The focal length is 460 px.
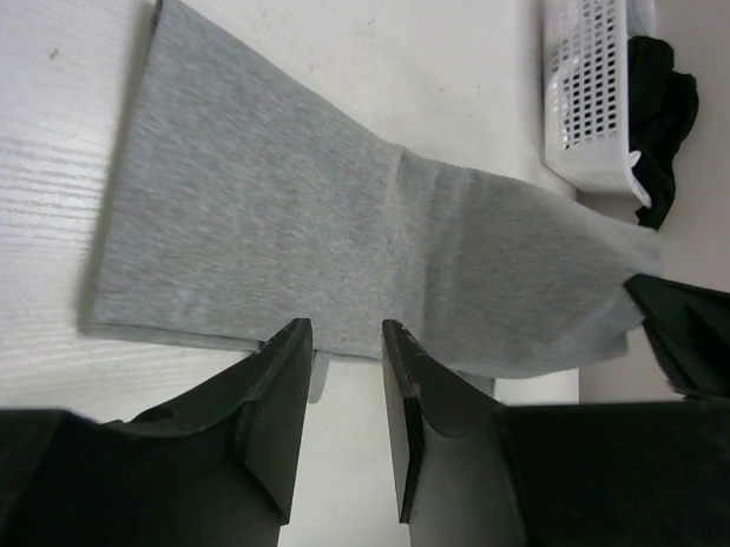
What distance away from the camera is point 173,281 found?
0.221 meters

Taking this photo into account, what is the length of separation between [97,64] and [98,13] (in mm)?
22

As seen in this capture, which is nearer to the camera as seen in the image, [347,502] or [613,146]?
[347,502]

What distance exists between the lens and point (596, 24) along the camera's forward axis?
0.553m

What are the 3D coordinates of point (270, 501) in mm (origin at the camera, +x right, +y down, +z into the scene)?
(-19, 46, 92)

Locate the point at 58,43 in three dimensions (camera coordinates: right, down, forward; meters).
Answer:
(-0.125, -0.094, 0.186)

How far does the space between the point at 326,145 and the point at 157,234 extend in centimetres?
12.7

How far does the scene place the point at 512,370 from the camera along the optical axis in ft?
1.072

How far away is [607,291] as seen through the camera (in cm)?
29.0

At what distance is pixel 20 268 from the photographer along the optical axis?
0.571 ft

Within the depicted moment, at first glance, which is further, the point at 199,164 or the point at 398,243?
the point at 398,243

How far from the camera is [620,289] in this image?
0.943ft

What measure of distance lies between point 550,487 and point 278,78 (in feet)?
0.923

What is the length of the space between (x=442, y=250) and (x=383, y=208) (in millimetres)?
59

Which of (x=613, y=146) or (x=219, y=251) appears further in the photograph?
(x=613, y=146)

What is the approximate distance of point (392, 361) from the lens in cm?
11.4

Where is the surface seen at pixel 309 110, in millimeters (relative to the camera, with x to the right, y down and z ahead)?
(-35, -103, 289)

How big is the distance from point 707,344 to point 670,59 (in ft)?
1.869

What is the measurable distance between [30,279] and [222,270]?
0.281ft

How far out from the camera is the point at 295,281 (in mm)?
274

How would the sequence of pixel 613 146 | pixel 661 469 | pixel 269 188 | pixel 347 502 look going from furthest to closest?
pixel 613 146
pixel 347 502
pixel 269 188
pixel 661 469

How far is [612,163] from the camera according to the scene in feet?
1.757

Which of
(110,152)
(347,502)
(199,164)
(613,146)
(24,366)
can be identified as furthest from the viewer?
(613,146)
